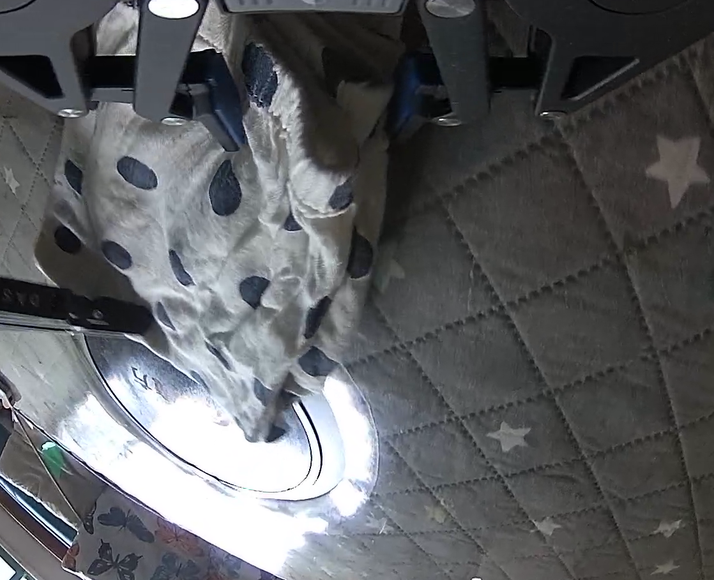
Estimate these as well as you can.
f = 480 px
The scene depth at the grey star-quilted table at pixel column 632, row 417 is 19 cm.
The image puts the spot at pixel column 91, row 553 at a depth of 149 cm.
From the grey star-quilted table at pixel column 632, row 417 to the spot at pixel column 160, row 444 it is 41 cm.
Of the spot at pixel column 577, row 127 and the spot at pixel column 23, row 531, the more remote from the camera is the spot at pixel column 23, row 531.
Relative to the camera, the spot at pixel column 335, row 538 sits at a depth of 38 cm.
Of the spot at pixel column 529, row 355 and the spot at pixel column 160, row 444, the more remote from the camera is the spot at pixel column 160, row 444.
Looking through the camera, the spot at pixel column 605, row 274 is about 16 cm away.
